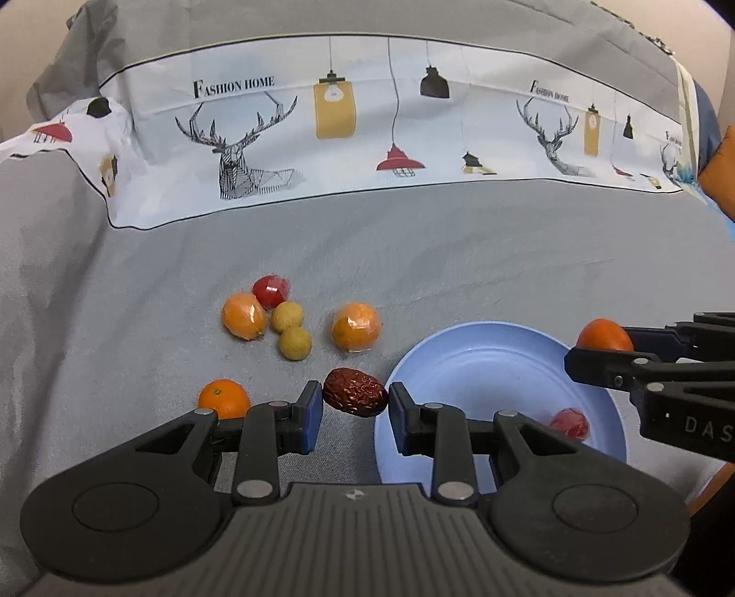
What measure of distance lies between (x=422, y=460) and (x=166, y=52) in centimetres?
60.9

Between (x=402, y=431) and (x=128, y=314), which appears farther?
(x=128, y=314)

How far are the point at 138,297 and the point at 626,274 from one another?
0.61 metres

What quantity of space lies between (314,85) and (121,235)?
363 millimetres

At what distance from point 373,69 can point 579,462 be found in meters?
0.58

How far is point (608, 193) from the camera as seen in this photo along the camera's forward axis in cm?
53.4

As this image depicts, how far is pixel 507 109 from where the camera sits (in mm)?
529

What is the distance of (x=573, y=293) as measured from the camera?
0.34 metres

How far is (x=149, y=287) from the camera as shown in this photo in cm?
31.5

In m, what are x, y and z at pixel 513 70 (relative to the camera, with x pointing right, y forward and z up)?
(0.294, 0.485, 0.450)

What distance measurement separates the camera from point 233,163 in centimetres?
44.6

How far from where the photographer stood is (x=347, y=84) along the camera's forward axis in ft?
1.50

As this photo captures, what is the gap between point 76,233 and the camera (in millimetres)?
272

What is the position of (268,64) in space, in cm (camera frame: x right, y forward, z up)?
(-13.8, 41.7, 37.6)

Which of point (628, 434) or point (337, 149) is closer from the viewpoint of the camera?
point (628, 434)

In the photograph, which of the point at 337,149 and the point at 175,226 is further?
the point at 337,149

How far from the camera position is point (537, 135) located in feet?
1.87

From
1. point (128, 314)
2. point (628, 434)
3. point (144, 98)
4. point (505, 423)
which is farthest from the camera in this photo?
point (144, 98)

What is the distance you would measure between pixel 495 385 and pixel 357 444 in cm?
12.1

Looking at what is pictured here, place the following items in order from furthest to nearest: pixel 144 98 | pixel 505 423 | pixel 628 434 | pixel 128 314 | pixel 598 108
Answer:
1. pixel 598 108
2. pixel 144 98
3. pixel 128 314
4. pixel 628 434
5. pixel 505 423

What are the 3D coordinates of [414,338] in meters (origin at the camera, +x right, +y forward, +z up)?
(0.048, 0.294, -0.026)

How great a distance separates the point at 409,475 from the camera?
0.21 meters

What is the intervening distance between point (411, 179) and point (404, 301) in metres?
0.25
